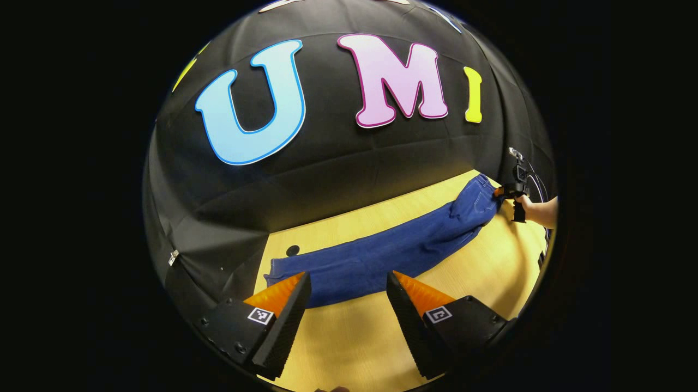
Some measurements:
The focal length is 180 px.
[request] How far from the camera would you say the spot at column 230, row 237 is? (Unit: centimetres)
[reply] Around 52.1 centimetres.
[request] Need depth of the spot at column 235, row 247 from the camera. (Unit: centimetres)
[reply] Around 53.9 centimetres.
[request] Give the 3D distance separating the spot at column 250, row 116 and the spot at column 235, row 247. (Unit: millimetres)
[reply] Around 524 millimetres.
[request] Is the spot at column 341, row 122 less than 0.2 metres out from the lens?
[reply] Nope.
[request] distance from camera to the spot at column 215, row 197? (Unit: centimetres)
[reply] Around 41.5 centimetres.
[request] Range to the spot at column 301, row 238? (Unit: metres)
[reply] Around 0.572 metres.
